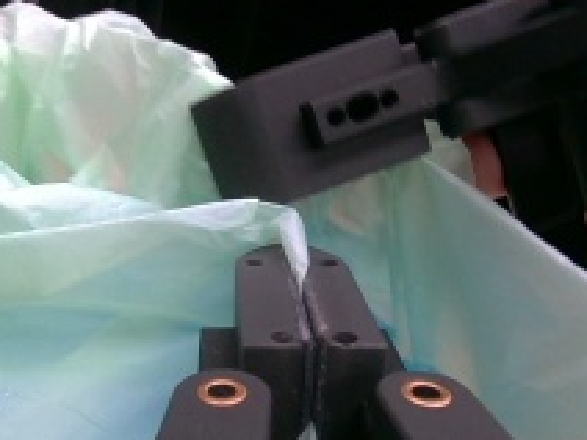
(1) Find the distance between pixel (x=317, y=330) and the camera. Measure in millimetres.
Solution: 84 millimetres
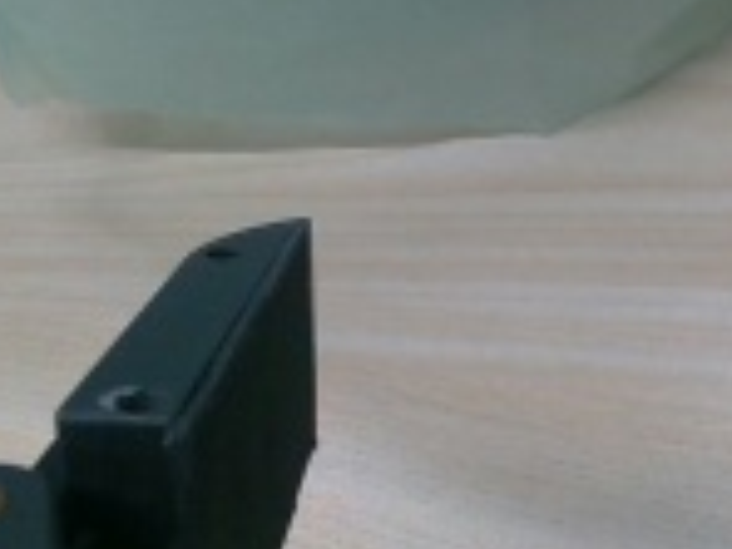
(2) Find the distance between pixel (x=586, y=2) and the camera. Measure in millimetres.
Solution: 168 millimetres
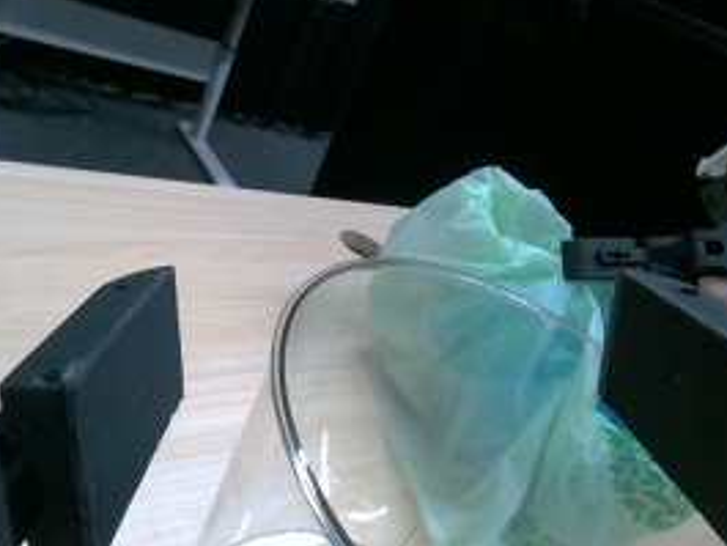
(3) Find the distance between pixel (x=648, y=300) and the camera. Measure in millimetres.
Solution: 93 millimetres
